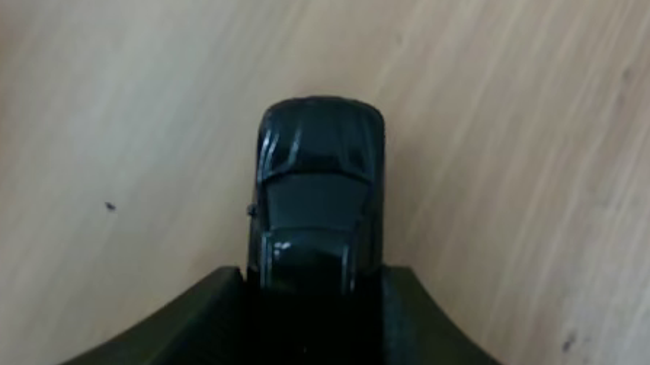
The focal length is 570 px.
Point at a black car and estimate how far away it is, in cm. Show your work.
Location: (317, 211)
Edges: (247, 265), (380, 268)
Apparent size = √((380 − 247)² + (268 − 265)²) = 133 px
Physical size ≈ 2.6 cm
Distance = focal length × physical size / apparent size = 570 × 2.6 / 133 = 11.1 cm
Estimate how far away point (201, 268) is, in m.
0.137
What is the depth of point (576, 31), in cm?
14.4
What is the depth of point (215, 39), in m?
0.146
